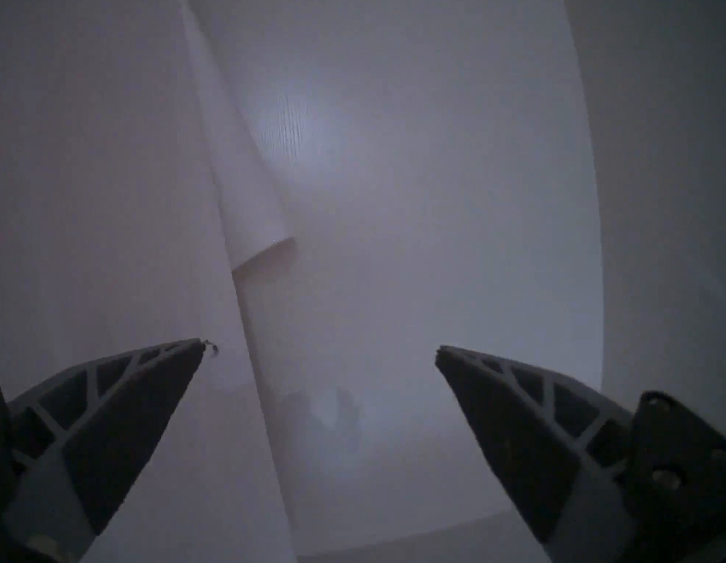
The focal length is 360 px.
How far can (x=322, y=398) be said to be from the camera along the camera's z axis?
438 mm

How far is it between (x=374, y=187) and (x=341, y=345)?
0.192 m

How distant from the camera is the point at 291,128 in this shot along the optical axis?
0.380 metres

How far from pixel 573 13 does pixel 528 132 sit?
0.195 metres

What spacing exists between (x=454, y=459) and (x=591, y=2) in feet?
2.078

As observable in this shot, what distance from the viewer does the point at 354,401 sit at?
17.61 inches

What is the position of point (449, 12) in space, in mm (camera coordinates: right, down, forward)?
(113, -329, 396)

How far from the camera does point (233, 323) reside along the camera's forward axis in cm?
28.9

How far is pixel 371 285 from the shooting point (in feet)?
1.406

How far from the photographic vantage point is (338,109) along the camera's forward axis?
388mm

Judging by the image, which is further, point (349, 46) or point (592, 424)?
point (349, 46)

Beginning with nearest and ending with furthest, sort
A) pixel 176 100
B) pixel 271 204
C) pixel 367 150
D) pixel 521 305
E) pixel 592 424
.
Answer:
pixel 592 424 → pixel 176 100 → pixel 271 204 → pixel 367 150 → pixel 521 305

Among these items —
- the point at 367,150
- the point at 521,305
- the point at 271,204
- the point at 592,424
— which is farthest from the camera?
the point at 521,305

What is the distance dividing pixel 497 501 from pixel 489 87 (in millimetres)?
579

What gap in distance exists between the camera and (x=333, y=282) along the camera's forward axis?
0.418 m

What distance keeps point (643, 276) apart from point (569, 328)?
11.8cm

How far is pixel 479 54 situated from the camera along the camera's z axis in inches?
16.23

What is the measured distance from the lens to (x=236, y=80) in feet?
1.178

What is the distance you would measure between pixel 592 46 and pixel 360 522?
0.709 meters

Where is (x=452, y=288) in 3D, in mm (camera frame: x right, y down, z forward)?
(112, 10, 451)

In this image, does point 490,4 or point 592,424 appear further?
point 490,4

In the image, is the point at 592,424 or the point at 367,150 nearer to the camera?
the point at 592,424

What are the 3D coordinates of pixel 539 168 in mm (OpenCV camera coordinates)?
(230, -142, 452)
